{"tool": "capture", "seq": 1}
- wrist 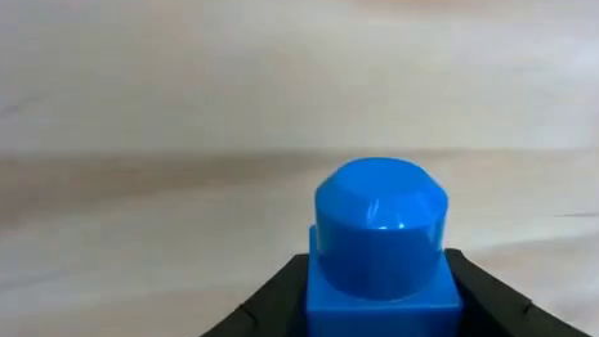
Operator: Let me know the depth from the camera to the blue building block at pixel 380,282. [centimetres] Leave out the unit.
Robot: 7.5
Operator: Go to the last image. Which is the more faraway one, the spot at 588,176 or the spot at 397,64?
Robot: spot at 588,176
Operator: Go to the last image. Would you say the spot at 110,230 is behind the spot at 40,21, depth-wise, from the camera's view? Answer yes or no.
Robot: yes
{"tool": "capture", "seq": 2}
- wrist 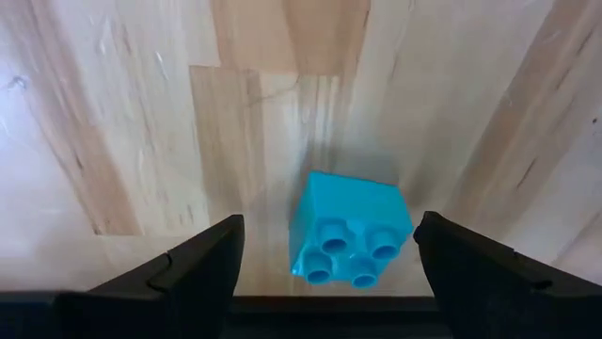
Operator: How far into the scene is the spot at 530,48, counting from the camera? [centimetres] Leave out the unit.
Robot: 7.8
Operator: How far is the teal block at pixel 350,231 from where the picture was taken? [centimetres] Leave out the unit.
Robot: 8.8
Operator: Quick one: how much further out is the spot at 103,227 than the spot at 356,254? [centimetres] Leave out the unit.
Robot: 2.4
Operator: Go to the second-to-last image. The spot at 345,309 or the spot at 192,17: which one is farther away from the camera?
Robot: spot at 192,17
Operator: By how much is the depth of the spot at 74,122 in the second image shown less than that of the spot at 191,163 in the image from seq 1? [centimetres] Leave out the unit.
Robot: 3.4
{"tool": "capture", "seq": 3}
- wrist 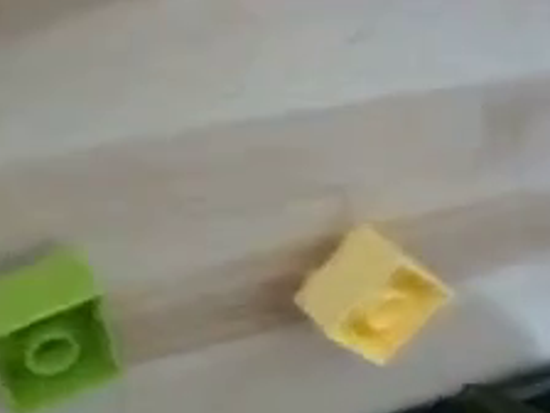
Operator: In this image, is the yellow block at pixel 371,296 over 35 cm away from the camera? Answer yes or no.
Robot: no
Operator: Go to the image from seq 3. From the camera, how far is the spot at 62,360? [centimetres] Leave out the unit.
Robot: 19.3
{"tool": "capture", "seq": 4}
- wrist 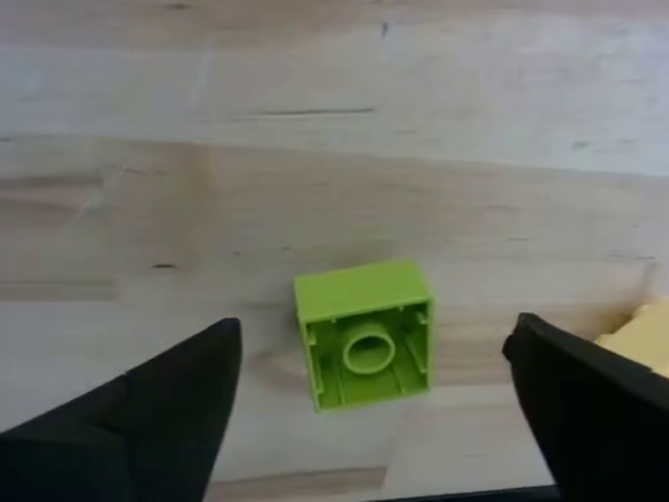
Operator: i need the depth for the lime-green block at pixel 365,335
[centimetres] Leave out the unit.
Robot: 10.8
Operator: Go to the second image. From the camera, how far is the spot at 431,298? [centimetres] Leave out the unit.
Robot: 15.8
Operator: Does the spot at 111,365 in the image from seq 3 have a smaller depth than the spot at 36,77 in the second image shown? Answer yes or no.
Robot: no
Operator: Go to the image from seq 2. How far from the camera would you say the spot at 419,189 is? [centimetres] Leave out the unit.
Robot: 11.0
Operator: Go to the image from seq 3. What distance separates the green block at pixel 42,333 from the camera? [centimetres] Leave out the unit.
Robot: 18.6
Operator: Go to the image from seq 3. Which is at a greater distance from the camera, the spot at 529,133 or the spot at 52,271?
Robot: spot at 529,133
